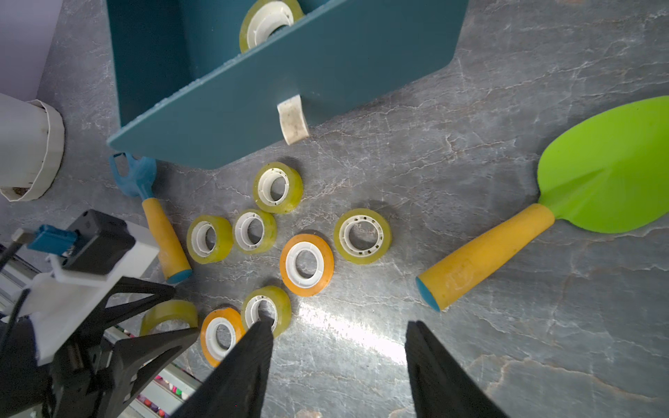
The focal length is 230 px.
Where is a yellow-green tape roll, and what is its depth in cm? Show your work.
Position in the image: (275, 170)
Opposite edges: (254, 182), (302, 194)
Size in pixels = √((302 - 254)² + (194 - 182)²) = 49 px
Real size ≈ 5.1 cm
Depth = focal length · real size / size in pixels = 230 · 5.1 / 49 = 23.9 cm
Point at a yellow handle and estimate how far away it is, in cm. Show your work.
Position in the image: (449, 279)
Opposite edges: (423, 297), (550, 211)
Size in pixels = √((550 - 423)² + (297 - 211)²) = 153 px
Real size ≈ 10.5 cm
Depth = focal length · real size / size in pixels = 230 · 10.5 / 153 = 15.8 cm
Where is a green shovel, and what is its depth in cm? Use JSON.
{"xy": [602, 173], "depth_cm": 16.3}
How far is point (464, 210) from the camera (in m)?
0.192
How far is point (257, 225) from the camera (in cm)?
25.2
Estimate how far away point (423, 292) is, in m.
0.165
